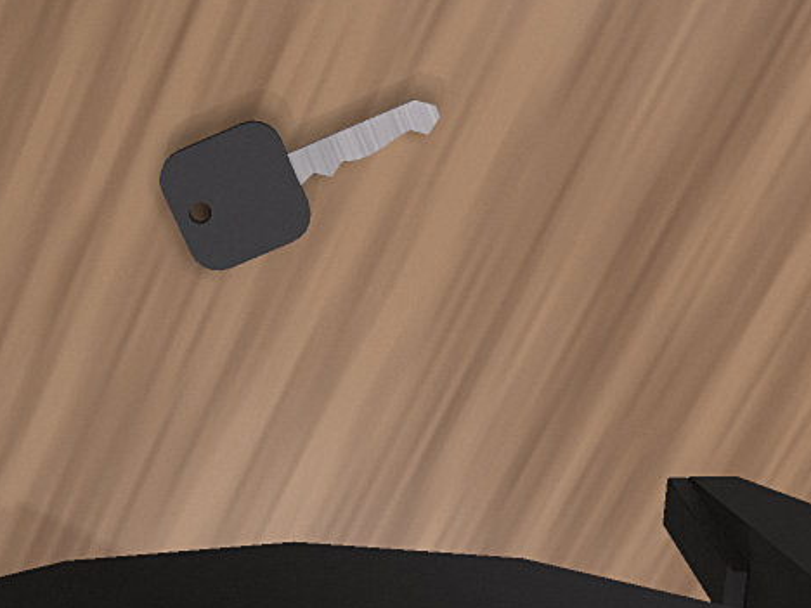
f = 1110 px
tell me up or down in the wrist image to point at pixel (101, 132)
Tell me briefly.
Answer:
Shift up.
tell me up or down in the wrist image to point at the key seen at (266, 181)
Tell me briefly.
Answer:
Shift up.
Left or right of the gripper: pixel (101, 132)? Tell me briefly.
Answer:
left
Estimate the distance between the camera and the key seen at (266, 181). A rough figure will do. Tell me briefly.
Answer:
That's 0.19 m.
